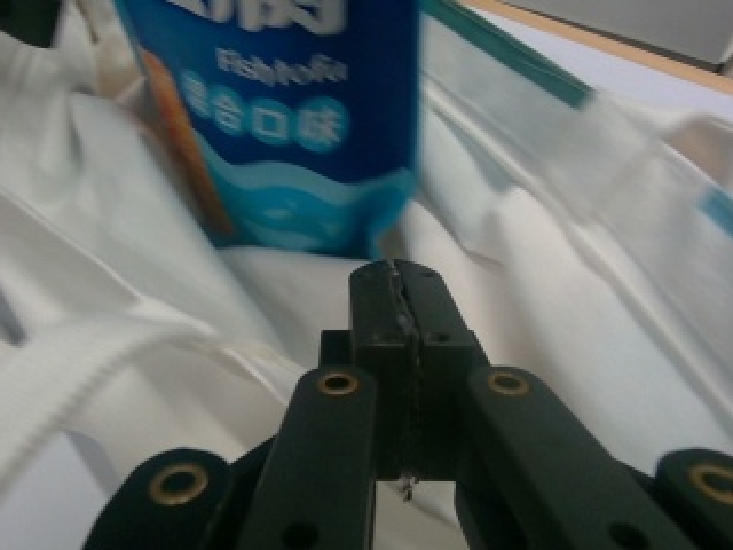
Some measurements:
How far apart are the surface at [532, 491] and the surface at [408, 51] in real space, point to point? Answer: approx 112 millimetres
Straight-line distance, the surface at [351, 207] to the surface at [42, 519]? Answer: Close to 152 millimetres.
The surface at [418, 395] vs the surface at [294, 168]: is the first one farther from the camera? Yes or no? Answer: no
